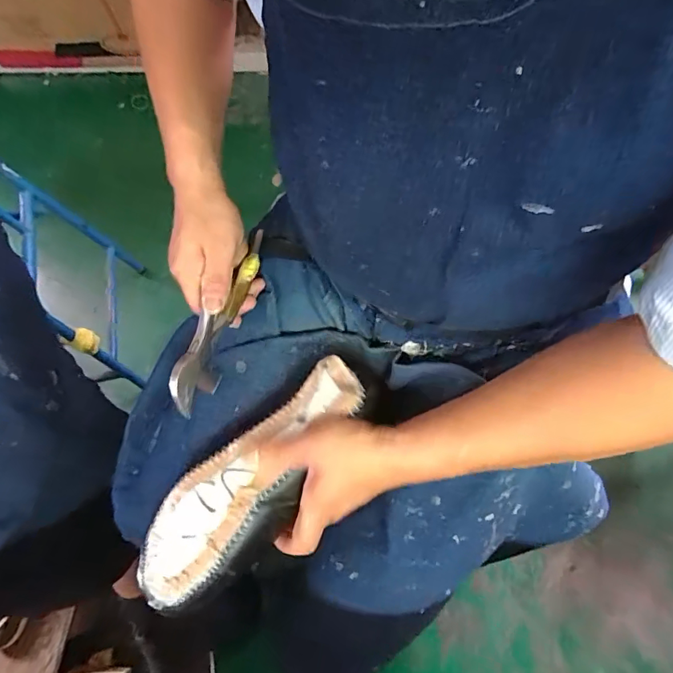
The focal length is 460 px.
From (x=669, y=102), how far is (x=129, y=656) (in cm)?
104.6

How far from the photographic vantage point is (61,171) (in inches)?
45.98

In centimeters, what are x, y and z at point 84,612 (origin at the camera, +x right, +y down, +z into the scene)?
(-45.0, 49.3, 82.1)

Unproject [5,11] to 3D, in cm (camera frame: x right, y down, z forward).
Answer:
(-71.0, -69.9, 98.6)

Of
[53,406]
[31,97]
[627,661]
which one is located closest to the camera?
[53,406]

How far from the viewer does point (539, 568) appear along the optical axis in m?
0.819

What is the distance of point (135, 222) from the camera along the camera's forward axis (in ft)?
3.949

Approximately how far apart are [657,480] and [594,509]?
1.955 ft

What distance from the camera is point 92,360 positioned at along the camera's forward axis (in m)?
0.809

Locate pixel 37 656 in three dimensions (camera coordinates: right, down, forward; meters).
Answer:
(-0.480, 0.514, 0.738)

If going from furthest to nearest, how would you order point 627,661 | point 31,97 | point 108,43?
point 31,97 > point 108,43 > point 627,661

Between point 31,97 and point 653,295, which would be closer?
point 653,295

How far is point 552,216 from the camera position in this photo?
25.4 centimetres

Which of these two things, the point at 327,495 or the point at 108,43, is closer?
the point at 327,495

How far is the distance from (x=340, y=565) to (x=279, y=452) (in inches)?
5.28

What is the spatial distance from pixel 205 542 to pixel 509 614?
686mm

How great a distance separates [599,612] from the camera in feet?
2.640

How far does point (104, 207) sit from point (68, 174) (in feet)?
0.400

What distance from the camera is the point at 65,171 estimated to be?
3.835 ft

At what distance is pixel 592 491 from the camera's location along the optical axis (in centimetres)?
44.3

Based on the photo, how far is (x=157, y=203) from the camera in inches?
48.40

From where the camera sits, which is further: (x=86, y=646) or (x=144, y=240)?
(x=144, y=240)

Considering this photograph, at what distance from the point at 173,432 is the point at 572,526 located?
1.344 ft
